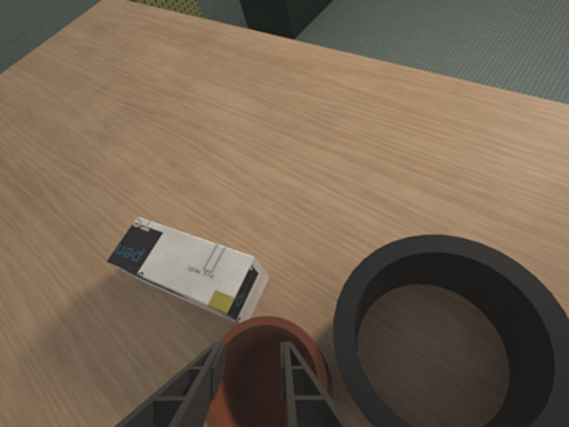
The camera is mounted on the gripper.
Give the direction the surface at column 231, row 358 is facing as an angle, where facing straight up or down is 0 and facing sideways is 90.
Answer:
roughly 89°
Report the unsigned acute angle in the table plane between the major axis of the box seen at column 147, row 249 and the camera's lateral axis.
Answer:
roughly 24°
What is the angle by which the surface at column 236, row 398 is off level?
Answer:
roughly 85°
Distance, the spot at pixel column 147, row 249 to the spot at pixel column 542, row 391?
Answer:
roughly 211 mm
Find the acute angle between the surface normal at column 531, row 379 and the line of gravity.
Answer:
roughly 90°
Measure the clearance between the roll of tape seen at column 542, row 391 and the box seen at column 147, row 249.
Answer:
roughly 55 mm
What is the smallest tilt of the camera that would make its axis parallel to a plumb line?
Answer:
roughly 33°
